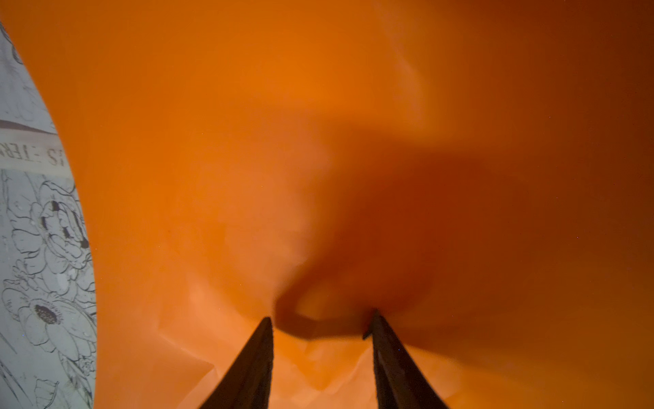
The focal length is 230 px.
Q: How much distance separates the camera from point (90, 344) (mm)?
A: 169 mm
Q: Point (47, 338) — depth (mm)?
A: 182 mm
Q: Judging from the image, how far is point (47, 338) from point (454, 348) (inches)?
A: 11.4 in
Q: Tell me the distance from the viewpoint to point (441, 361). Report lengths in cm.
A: 9.7 cm
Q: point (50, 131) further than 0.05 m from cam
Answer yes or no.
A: Yes
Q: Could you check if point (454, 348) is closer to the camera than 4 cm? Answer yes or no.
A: No
